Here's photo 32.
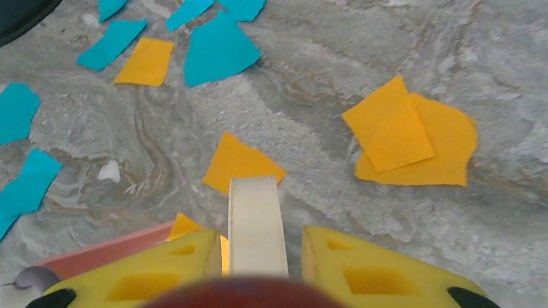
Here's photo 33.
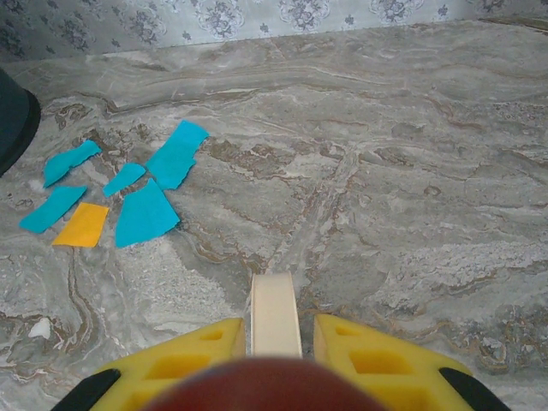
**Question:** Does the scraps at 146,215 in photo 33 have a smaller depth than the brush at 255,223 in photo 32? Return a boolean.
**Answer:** false

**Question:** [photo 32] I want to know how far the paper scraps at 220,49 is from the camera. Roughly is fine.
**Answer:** 342 millimeters

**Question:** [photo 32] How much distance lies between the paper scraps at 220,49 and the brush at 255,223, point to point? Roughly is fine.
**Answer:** 207 millimeters

